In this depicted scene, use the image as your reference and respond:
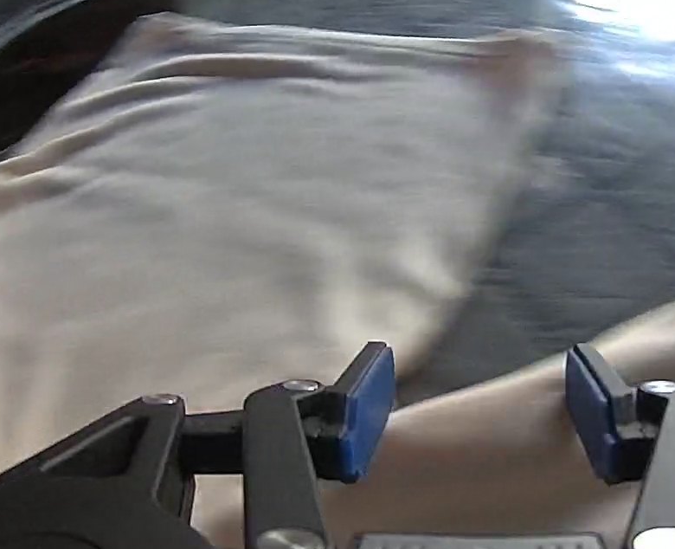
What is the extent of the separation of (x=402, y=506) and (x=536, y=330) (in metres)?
0.086

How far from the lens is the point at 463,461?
0.481ft

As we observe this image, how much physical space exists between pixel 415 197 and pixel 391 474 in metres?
0.127

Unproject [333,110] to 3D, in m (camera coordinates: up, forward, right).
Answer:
(0.078, 0.303, -0.003)

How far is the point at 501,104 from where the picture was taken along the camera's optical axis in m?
0.287

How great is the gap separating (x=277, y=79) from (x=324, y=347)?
18.2 centimetres

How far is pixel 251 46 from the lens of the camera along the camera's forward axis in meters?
0.379

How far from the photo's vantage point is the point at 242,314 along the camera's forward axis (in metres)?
0.233

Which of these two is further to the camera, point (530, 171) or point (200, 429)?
point (530, 171)

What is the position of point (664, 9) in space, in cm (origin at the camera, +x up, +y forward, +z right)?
(15.4, 31.4, 18.6)

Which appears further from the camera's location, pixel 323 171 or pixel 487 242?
pixel 323 171

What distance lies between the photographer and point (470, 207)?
24.8cm

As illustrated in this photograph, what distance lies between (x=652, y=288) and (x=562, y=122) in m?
0.100

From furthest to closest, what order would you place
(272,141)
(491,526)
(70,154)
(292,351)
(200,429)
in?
(70,154), (272,141), (292,351), (491,526), (200,429)

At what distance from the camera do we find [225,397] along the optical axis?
0.210m

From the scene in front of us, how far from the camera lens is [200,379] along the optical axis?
217 millimetres

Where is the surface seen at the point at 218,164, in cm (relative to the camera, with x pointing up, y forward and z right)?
(5.1, 29.9, -5.8)

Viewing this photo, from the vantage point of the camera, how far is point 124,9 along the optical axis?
0.492 m

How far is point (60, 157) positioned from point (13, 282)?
3.92 inches

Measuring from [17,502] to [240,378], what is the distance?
0.485 ft

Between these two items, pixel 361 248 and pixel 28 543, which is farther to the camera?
pixel 361 248

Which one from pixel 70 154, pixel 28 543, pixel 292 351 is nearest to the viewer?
pixel 28 543

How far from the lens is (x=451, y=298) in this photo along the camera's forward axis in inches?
8.80
